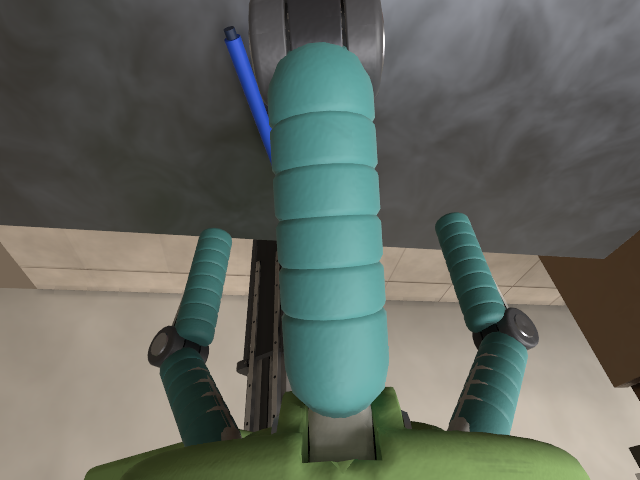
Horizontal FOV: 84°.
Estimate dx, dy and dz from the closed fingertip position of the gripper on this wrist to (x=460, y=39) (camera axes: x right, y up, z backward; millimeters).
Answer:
(102, 126, -135)

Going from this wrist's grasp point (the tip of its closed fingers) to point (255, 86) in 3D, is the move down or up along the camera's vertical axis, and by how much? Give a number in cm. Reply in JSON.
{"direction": "up", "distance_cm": 9.4}

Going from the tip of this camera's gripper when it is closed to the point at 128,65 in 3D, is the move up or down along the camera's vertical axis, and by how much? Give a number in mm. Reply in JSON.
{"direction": "up", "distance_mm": 106}

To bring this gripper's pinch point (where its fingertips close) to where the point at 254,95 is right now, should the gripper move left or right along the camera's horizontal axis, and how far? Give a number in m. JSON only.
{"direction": "left", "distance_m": 0.054}

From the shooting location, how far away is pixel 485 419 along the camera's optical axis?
89 mm

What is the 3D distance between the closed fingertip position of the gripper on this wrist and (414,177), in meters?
0.26

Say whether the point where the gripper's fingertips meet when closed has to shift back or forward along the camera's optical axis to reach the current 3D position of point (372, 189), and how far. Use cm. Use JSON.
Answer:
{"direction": "back", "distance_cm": 8.8}

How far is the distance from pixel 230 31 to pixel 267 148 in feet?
0.31

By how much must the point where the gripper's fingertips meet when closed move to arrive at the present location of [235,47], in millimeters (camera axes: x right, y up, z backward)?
(-62, 111, -119)

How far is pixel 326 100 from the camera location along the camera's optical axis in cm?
4.0

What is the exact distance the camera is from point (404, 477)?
37 mm

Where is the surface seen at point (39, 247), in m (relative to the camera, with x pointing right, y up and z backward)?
(-1.308, -0.035, -1.662)

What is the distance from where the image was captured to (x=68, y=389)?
1621 millimetres

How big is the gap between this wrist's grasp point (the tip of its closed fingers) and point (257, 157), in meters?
0.22

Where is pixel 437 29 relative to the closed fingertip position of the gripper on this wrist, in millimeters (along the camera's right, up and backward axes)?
(82, 129, -129)

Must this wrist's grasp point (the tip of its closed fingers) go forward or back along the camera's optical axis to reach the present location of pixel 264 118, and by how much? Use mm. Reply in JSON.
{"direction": "forward", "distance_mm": 162}

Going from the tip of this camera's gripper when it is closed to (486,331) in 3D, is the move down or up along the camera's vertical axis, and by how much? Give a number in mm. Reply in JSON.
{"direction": "down", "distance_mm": 54}

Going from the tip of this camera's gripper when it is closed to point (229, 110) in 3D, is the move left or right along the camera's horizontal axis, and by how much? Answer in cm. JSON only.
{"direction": "left", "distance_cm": 7.9}
